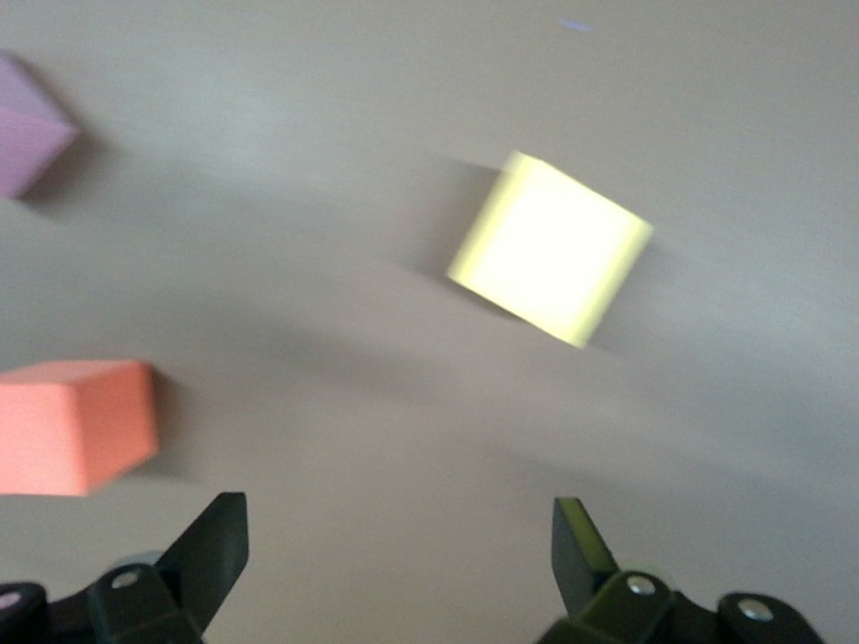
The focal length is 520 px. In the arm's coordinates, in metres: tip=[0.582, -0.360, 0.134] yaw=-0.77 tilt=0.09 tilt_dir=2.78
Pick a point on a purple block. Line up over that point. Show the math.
Purple block: pixel (36, 130)
Going straight down, the gripper lands at: (435, 405)
Error right in the picture ≈ -0.219 m
Error up in the picture ≈ 0.161 m
Picture right, in the arm's axes = (cos(yaw), sin(yaw)) = (cos(-0.77), sin(-0.77)) = (0.718, -0.696)
Picture up, in the arm's axes = (-sin(yaw), cos(yaw)) = (0.696, 0.718)
Move = error right * picture right + error up * picture up = -0.219 * (0.718, -0.696) + 0.161 * (0.696, 0.718) = (-0.045, 0.268) m
Target = tip + move = (0.582, -0.360) + (-0.045, 0.268) = (0.537, -0.092) m
Length of the move = sqrt((-0.045)^2 + 0.268^2) = 0.272 m
Lined up to begin with (within 0.02 m)? 0.272 >= 0.02, so no
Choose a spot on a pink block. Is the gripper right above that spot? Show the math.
Pink block: pixel (78, 416)
Going straight down, the gripper lands at: (435, 405)
Error right in the picture ≈ -0.181 m
Error up in the picture ≈ 0.007 m (as if seen from straight overhead; perspective puts the point's pixel below the landing spot)
Picture right, in the arm's axes = (cos(yaw), sin(yaw)) = (cos(-0.77), sin(-0.77)) = (0.718, -0.696)
Picture up, in the arm's axes = (-sin(yaw), cos(yaw)) = (0.696, 0.718)
Move = error right * picture right + error up * picture up = -0.181 * (0.718, -0.696) + 0.007 * (0.696, 0.718) = (-0.125, 0.131) m
Target = tip + move = (0.582, -0.360) + (-0.125, 0.131) = (0.457, -0.229) m
Length of the move = sqrt((-0.125)^2 + 0.131^2) = 0.181 m
Lined up (within 0.02 m)? 0.181 >= 0.02, so no
